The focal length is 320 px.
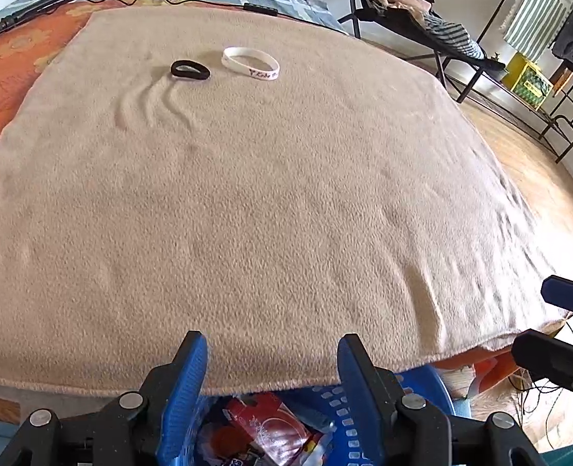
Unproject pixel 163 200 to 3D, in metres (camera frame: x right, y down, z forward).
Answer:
(-0.078, -0.022, 0.192)

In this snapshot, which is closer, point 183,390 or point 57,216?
point 183,390

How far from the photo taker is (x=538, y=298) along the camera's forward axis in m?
0.286

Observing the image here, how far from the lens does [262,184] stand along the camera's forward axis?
0.224 m

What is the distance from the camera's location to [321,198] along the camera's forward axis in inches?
9.21

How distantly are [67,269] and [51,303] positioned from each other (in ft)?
0.073

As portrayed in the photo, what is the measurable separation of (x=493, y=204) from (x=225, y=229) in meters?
0.336

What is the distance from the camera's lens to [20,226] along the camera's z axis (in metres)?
0.149

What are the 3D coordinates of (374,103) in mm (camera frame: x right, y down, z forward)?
(111, -164, 368)

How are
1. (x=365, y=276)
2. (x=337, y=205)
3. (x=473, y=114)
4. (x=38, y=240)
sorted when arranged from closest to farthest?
(x=38, y=240)
(x=365, y=276)
(x=337, y=205)
(x=473, y=114)

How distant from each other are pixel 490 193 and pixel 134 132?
41.2 centimetres

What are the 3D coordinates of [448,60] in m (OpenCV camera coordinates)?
(1.045, -1.125, 1.635)

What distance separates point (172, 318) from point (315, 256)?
0.319 feet

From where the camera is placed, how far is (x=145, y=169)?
20.1 cm

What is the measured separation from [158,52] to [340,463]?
55.8 centimetres

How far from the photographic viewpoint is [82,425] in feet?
0.198

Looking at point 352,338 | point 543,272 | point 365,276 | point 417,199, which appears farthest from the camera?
point 543,272

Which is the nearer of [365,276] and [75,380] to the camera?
[75,380]

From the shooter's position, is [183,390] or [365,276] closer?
[183,390]

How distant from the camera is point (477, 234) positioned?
0.287 meters

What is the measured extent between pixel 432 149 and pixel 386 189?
14.3cm

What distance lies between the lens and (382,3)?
3.120 ft

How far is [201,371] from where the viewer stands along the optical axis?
104mm
